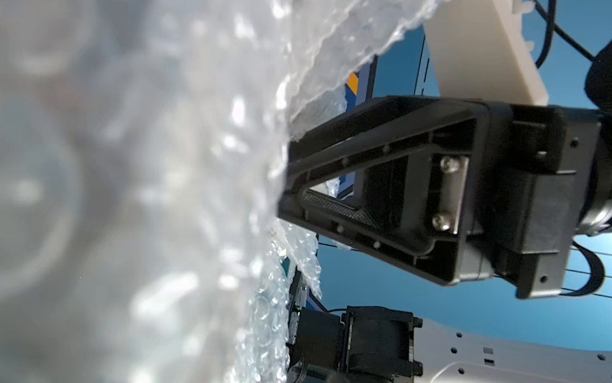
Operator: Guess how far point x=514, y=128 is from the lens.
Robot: The depth is 15.3 centimeters.
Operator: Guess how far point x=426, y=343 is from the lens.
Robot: The depth is 43.2 centimeters.
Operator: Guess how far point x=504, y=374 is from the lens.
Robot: The depth is 41.3 centimeters.
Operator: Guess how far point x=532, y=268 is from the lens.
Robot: The depth is 15.5 centimeters.
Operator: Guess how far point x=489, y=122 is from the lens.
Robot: The depth is 14.8 centimeters.
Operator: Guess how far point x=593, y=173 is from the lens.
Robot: The depth is 18.5 centimeters.
